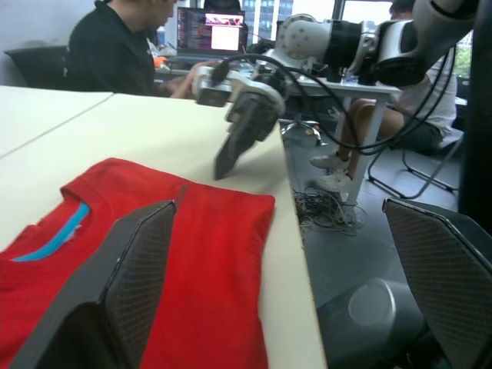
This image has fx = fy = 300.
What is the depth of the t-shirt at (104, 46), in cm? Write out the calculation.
Actual size: about 23.5 cm
Opposite edges: (69, 44), (149, 49)
Apparent size = sqrt((149 - 69)^2 + (49 - 44)^2) = 80 px
Distance = focal length * actual size / apparent size = 300 * 23.5 / 80 = 88.1 cm
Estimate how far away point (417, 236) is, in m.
0.083
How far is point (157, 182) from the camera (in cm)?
35.7
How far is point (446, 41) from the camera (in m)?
0.321
